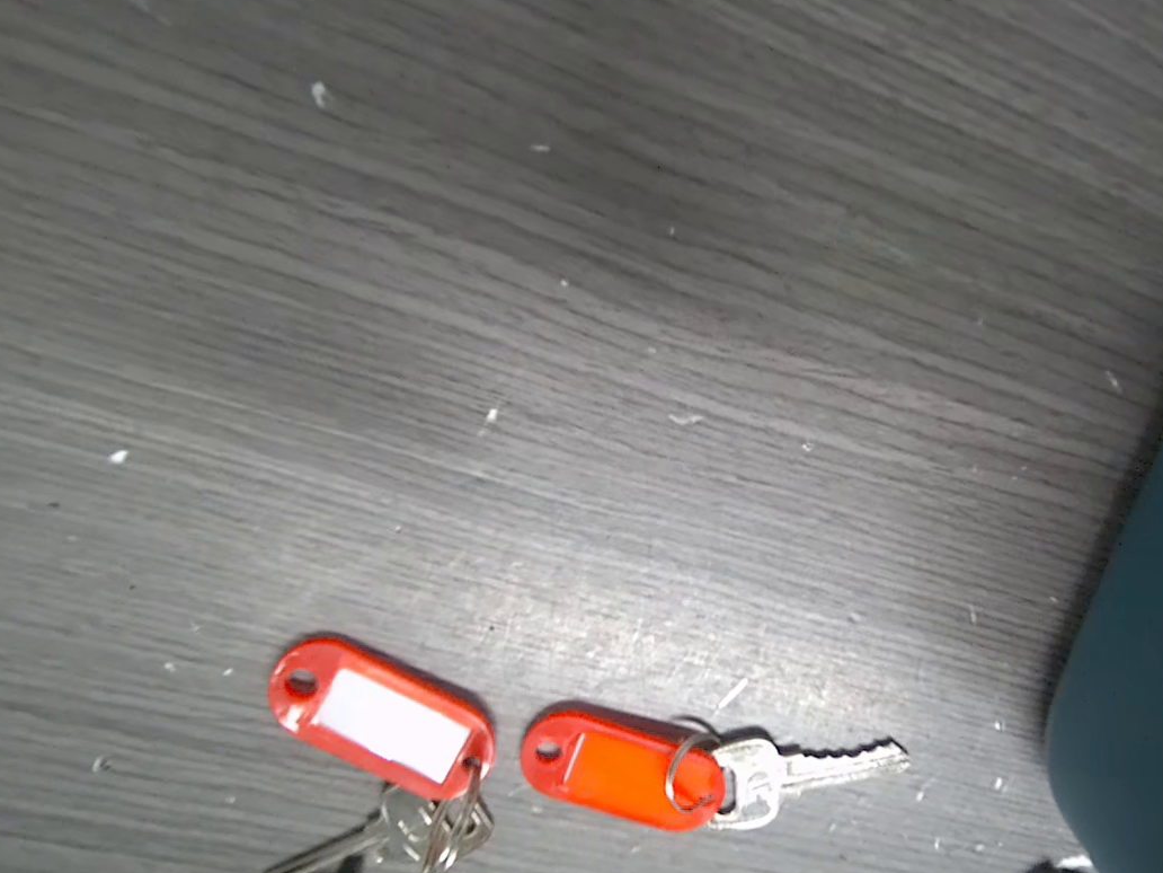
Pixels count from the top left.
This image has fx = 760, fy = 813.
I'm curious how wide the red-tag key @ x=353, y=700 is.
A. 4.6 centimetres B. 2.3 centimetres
B
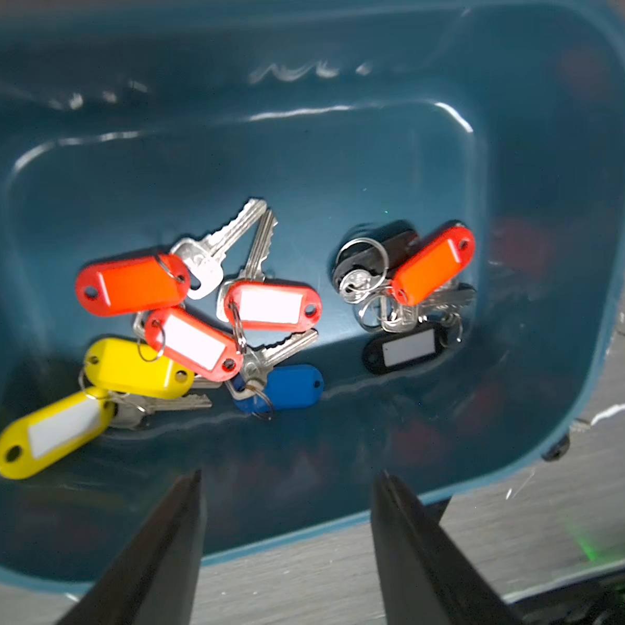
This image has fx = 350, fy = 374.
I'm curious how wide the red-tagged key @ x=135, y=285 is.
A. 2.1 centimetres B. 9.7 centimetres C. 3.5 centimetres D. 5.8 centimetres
A
